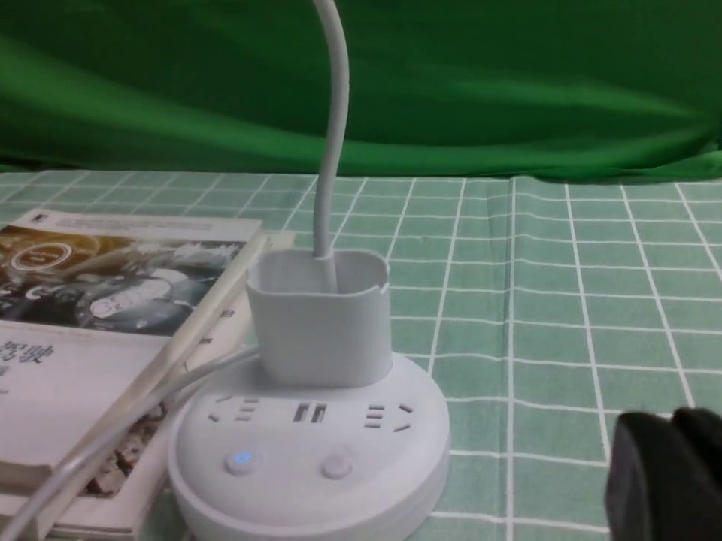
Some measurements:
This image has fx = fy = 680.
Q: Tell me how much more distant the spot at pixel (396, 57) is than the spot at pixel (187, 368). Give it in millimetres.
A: 228 mm
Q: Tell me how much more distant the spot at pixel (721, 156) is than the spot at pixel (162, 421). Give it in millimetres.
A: 239 mm
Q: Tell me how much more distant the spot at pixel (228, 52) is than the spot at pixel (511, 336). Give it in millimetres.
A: 227 mm
